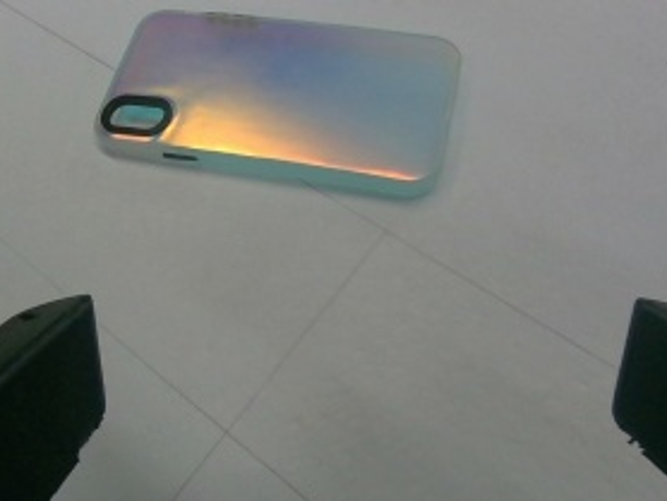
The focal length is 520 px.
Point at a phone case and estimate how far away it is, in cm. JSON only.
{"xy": [281, 101], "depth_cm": 21.6}
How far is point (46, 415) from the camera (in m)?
0.07
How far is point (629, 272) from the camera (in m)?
0.18
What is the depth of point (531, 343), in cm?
17.5
